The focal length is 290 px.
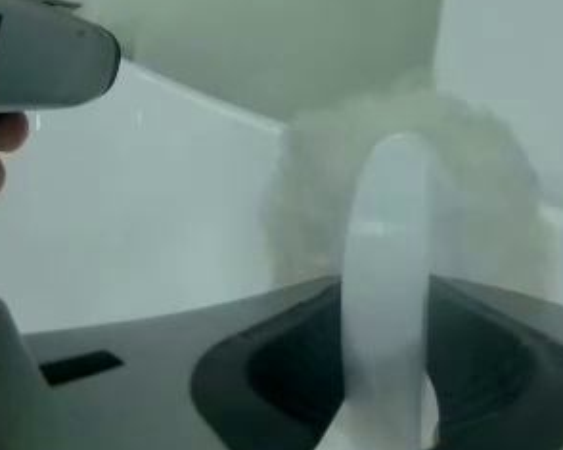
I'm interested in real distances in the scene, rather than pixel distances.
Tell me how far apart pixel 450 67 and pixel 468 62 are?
1.2 centimetres

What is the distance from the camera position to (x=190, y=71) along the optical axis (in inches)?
22.54

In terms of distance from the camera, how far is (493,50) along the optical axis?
0.399 feet

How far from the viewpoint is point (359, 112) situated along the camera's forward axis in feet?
0.387

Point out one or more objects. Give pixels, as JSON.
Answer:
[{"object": "handle", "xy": [387, 234]}]

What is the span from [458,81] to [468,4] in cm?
5.6

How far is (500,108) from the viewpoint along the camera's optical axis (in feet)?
0.426

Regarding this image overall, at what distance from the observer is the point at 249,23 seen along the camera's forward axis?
453 millimetres

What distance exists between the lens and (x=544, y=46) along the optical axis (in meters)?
0.099

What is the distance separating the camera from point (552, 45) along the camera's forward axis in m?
0.095

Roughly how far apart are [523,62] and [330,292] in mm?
171

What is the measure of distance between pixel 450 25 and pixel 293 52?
327 mm

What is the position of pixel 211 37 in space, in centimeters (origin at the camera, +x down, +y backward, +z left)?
(-34.5, -51.8, 16.3)

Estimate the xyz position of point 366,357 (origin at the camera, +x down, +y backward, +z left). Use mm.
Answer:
(50, -107, -28)

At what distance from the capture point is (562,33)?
0.089 m
